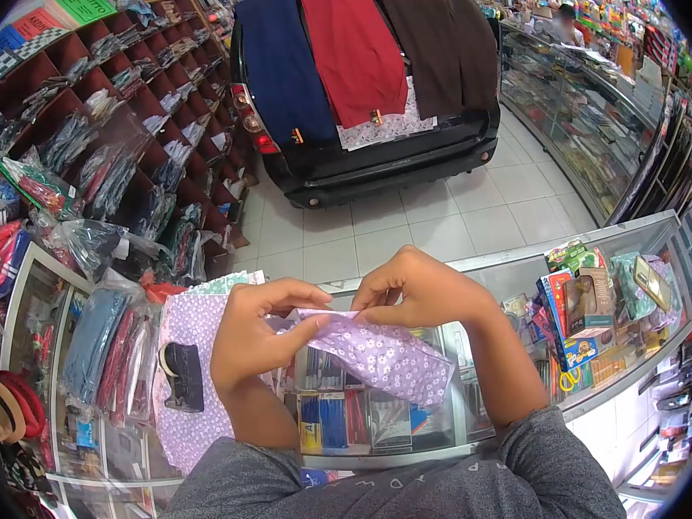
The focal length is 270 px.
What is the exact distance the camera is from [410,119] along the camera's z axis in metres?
1.14

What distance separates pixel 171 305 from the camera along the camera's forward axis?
1.903 ft

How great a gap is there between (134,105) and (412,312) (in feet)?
5.49

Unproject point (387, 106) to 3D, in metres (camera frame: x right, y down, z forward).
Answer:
(0.193, -0.687, 1.048)

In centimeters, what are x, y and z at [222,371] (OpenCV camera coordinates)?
(-12.1, 11.2, 22.7)

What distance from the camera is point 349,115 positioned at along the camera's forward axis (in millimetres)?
1060

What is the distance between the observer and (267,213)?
2217 mm

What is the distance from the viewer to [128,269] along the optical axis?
2.928ft

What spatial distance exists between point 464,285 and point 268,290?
0.598ft

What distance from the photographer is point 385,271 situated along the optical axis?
249 mm

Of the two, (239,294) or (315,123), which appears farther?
(315,123)

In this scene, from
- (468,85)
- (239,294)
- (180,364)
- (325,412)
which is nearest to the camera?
(239,294)

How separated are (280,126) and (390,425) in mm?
1261

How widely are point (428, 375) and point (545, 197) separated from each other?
6.828 ft

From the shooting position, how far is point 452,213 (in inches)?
69.07

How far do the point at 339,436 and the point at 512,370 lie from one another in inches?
19.15

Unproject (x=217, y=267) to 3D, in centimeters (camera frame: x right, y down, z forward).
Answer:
(-93.5, 6.3, 177.5)

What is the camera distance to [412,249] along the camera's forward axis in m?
0.25

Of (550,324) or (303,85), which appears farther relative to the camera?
(303,85)

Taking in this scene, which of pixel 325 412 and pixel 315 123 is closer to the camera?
pixel 325 412

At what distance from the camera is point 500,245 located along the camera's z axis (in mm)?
1525

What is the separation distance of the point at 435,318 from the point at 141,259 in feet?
4.26

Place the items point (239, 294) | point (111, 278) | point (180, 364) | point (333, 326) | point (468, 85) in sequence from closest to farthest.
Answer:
point (239, 294), point (333, 326), point (180, 364), point (111, 278), point (468, 85)
